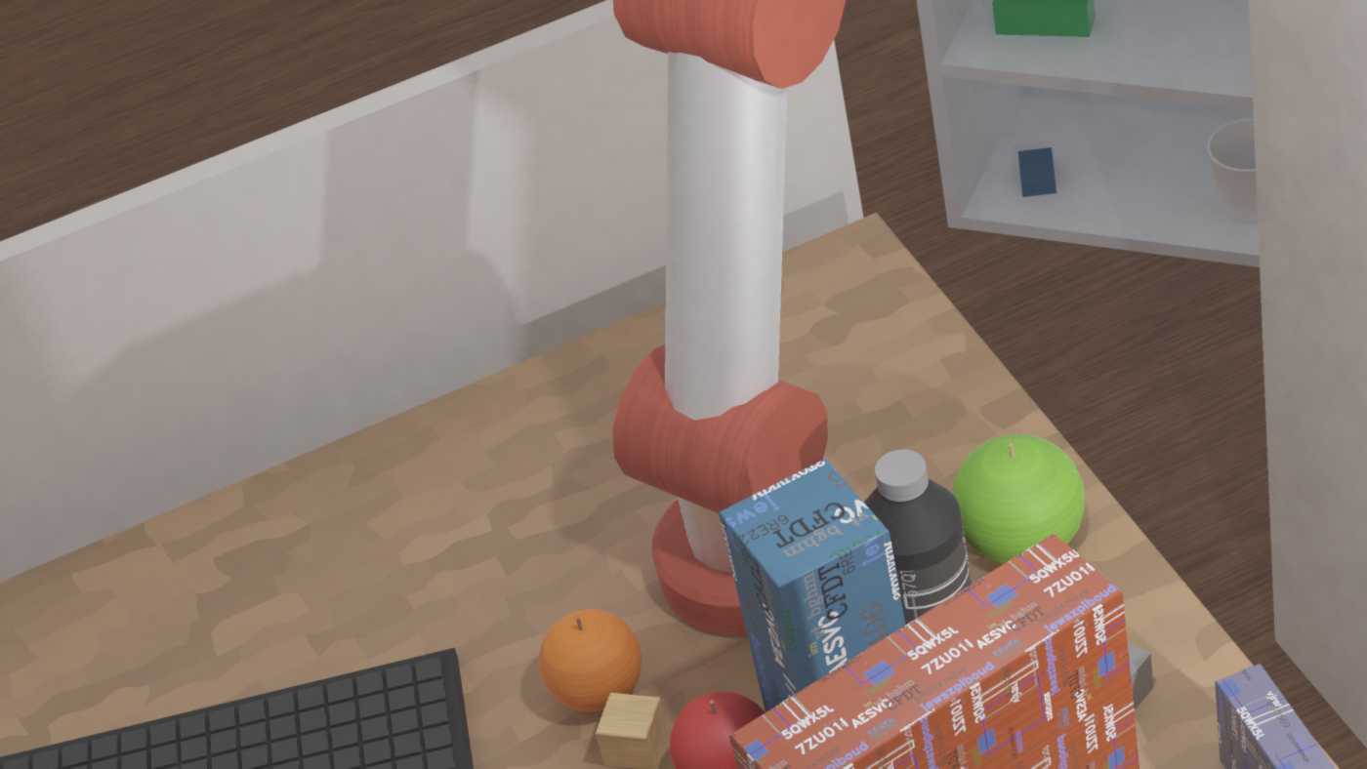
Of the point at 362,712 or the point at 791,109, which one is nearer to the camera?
the point at 362,712

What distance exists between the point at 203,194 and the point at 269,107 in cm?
160.0

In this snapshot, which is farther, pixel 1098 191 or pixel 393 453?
pixel 1098 191

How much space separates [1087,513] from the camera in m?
1.78

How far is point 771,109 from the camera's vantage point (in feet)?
5.17

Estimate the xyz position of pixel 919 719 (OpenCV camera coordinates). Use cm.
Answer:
(10.8, 15.3, 127.9)

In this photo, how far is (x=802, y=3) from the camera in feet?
5.05

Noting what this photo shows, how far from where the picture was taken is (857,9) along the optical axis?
3368 mm

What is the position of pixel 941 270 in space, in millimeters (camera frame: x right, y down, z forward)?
(277, -122, 2999)

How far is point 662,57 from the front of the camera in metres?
1.94

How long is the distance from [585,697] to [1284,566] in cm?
96.4

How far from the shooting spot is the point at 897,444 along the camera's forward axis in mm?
1851

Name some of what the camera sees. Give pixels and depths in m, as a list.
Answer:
- box [809, 579]: 1.519 m

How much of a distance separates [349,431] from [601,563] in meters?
0.29

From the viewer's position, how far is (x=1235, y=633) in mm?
2567

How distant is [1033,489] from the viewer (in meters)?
1.70

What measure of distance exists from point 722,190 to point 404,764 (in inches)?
16.00
